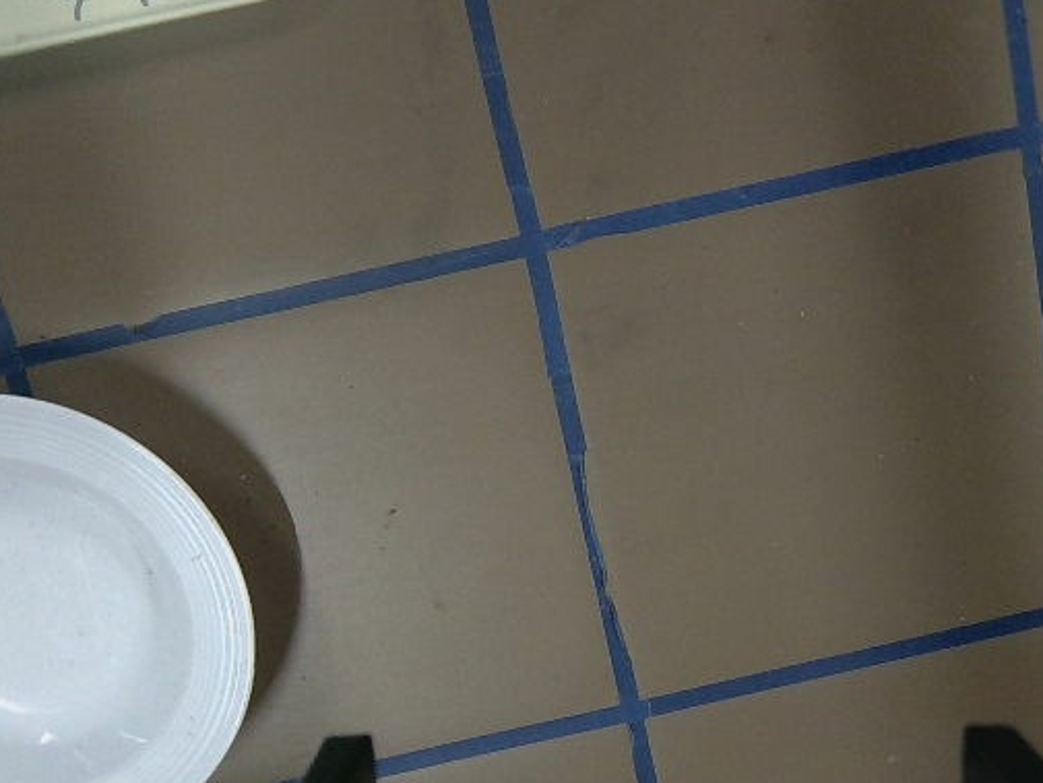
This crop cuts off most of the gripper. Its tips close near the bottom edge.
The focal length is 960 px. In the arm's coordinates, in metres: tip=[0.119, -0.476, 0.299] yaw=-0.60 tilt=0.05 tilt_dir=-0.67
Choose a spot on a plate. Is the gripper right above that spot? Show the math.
Plate: at (93, 647)
Going straight down, the gripper lands at: (584, 453)
Offset right in the image ≈ -0.237 m
Offset up in the image ≈ -0.086 m
Image right, in the arm's axes = (cos(yaw), sin(yaw)) = (cos(-0.60), sin(-0.60)) = (0.825, -0.565)
Image up, in the arm's axes = (-sin(yaw), cos(yaw)) = (0.565, 0.825)
Move = offset right × image right + offset up × image up = -0.237 × (0.825, -0.565) + (-0.086) × (0.565, 0.825) = (-0.244, 0.063) m
Goal = tip + move = (0.119, -0.476) + (-0.244, 0.063) = (-0.125, -0.413) m
Length of the move = √((-0.244)² + 0.063²) = 0.252 m
Lined up (within 0.02 m)? 0.252 ≥ 0.02, so no
